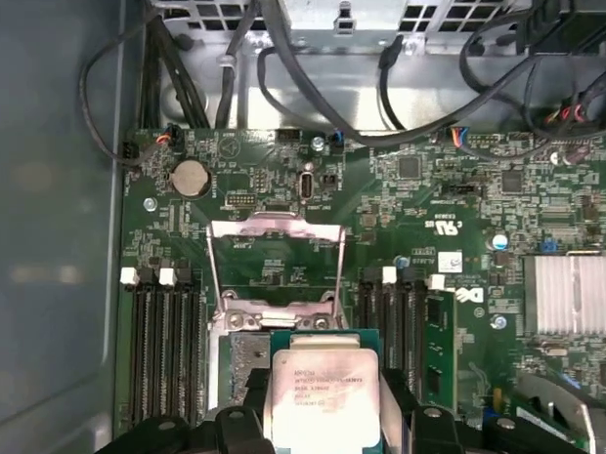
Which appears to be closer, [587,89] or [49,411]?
[49,411]

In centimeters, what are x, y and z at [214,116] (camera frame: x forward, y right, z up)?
(24.2, -5.5, 6.8)

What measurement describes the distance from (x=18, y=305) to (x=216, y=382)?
104mm

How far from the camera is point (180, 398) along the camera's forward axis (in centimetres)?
20.9

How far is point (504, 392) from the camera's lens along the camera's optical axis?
196 mm

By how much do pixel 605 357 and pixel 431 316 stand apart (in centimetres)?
10.4

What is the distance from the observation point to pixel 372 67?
0.782 ft

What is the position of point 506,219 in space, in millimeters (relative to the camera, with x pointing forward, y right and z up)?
(216, 114, 4)

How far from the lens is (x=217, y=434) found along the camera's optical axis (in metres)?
0.102

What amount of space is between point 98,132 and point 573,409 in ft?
0.788

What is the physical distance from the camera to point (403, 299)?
0.208 metres

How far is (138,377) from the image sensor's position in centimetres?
20.9

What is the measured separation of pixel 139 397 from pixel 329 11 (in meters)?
0.210

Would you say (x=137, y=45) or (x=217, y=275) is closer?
(x=217, y=275)

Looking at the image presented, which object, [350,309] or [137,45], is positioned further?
[137,45]

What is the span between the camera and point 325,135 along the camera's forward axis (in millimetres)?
222

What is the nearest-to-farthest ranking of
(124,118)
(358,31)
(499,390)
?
(358,31)
(499,390)
(124,118)

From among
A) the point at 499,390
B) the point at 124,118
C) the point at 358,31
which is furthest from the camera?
the point at 124,118

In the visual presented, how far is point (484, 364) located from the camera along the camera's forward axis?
209mm

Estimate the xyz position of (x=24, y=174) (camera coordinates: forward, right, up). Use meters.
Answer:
(0.148, -0.107, 0.020)

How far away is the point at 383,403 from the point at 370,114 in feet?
0.537

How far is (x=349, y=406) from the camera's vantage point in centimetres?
15.3

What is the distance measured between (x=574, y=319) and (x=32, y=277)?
255mm
